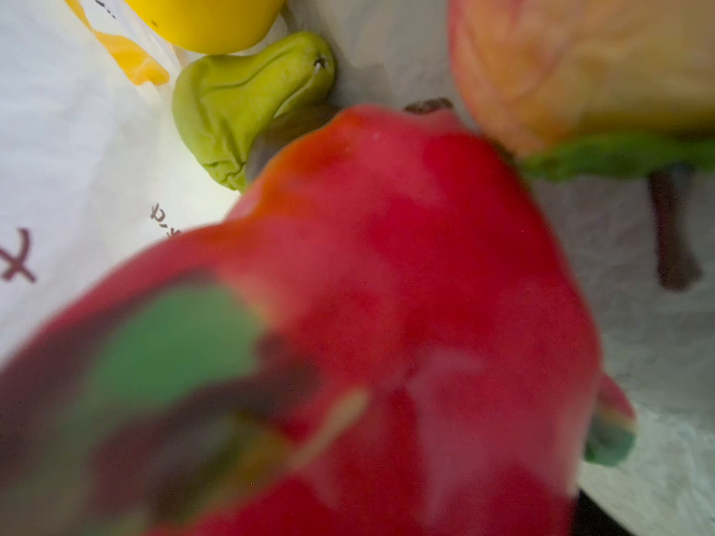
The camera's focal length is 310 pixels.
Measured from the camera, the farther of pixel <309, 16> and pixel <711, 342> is pixel <309, 16>.
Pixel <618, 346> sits 9.3 centimeters from the camera.
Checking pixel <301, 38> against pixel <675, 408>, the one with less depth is pixel <675, 408>.
